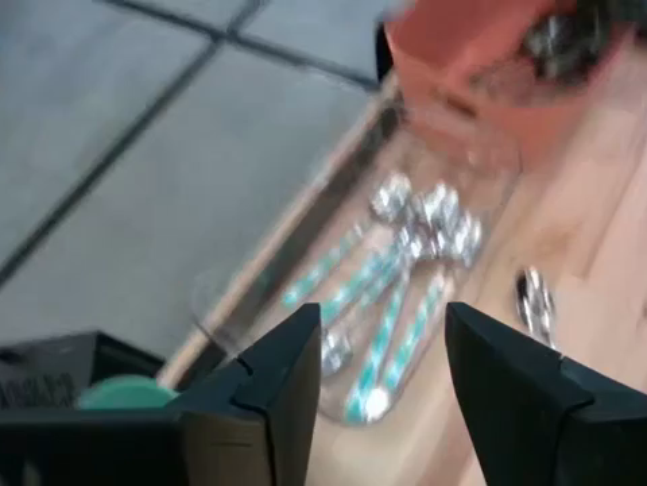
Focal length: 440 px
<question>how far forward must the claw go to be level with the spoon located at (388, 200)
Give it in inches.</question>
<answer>Along the tool axis, the spoon located at (388, 200) sits beyond the tool tip by 13.5 in.</answer>
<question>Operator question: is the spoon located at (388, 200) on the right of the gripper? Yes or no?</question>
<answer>Yes</answer>
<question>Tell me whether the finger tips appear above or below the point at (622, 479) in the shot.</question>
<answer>The finger tips appear above the point at (622, 479) in the shot.</answer>
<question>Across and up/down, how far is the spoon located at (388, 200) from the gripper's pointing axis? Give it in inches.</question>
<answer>In gripper coordinates, pointing the fingers straight at the spoon located at (388, 200) calls for a shift of 1.4 in right and 2.0 in down.</answer>
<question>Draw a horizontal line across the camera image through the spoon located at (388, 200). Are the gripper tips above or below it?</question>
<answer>The gripper tips appear below the spoon located at (388, 200) in the camera image.</answer>
